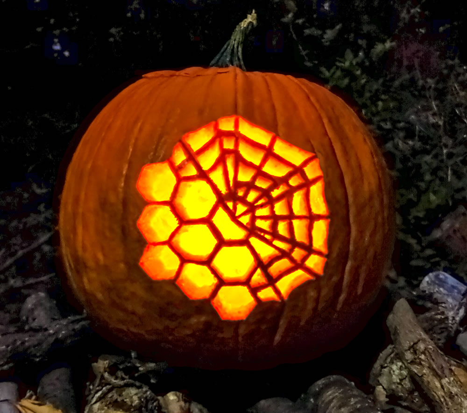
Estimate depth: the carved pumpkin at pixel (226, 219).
59 cm
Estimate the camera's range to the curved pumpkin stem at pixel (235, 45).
70 cm
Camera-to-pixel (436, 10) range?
86 cm
